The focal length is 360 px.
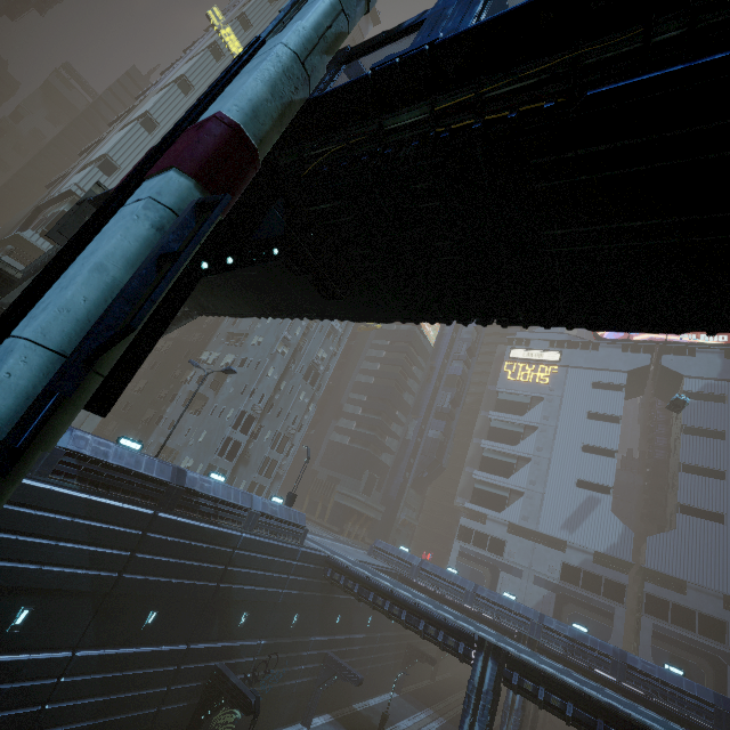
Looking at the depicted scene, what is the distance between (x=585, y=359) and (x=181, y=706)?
72.9m

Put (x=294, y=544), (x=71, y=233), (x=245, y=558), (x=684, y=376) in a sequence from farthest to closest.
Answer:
(x=684, y=376), (x=294, y=544), (x=245, y=558), (x=71, y=233)

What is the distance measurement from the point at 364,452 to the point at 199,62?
174ft

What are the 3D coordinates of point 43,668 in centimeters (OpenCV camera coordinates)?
(-1300, 1231, 1478)

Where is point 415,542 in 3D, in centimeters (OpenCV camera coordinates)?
(1101, 3848, 7919)

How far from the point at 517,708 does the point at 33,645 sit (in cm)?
3509

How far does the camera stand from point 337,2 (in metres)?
6.22

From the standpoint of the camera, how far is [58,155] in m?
71.2

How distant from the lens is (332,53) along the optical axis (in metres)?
6.36

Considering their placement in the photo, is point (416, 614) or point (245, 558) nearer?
point (245, 558)

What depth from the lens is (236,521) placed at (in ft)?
73.4

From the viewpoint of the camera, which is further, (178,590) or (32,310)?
(178,590)

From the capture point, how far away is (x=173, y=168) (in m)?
4.45

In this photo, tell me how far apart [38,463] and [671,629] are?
66906 mm

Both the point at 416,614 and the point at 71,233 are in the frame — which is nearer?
the point at 71,233

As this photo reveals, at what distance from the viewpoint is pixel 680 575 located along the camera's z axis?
47.8 m

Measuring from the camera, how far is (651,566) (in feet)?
162

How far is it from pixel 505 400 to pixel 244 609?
60686mm

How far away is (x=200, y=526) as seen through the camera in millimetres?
19797

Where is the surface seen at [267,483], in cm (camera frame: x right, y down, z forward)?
(-1116, 1351, 4178)

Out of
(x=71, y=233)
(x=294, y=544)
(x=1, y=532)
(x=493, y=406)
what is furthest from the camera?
(x=493, y=406)

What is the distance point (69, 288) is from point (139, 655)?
72.2 feet

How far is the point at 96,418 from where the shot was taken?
106ft
